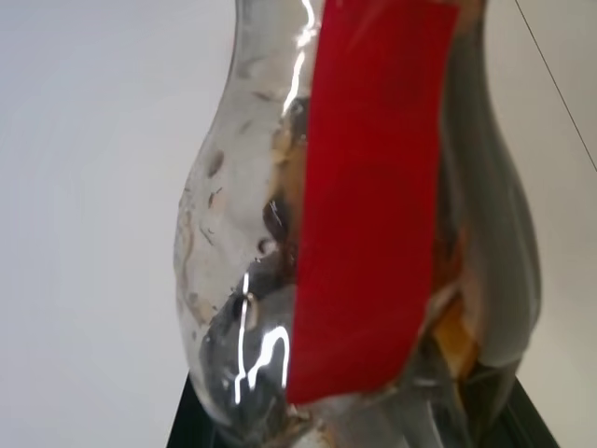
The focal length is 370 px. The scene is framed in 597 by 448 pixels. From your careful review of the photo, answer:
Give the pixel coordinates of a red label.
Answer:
(372, 188)

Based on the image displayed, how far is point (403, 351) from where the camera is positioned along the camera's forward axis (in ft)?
0.218

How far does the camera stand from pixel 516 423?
2.43 inches
